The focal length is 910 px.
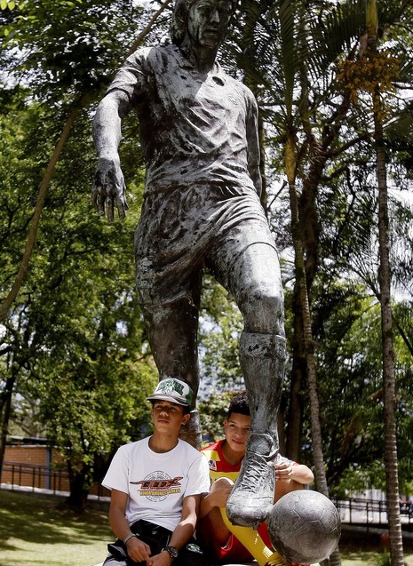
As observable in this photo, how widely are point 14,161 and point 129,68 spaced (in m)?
16.2

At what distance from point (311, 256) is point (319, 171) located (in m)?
1.60

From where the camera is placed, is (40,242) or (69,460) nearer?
(40,242)

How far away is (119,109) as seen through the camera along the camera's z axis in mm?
4400

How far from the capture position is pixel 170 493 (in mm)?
3786

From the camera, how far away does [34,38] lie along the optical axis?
10.8 meters

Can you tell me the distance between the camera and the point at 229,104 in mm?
4690

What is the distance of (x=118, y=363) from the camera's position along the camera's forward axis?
83.8 ft

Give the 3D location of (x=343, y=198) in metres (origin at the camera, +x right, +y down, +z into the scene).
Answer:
(2.35, -1.45, 15.75)

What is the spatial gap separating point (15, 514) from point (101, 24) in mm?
20693

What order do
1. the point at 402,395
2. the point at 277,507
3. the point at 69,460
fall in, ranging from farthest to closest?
the point at 69,460, the point at 402,395, the point at 277,507

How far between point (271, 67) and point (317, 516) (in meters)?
8.39

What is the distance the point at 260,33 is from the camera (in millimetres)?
11131

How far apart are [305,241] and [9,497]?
21.4 meters

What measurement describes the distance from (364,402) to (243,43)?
797 centimetres

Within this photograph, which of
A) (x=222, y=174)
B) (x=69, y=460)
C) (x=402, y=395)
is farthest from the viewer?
(x=69, y=460)

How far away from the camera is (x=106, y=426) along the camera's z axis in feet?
77.0

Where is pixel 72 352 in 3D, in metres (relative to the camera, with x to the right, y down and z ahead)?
(-3.28, 1.69, 22.19)

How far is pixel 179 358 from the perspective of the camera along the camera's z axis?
15.1ft

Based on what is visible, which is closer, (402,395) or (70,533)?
(402,395)

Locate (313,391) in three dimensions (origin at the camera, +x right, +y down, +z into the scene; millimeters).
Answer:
(1417, 1441, 12118)

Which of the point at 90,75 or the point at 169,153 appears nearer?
the point at 169,153

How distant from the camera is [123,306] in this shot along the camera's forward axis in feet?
82.9
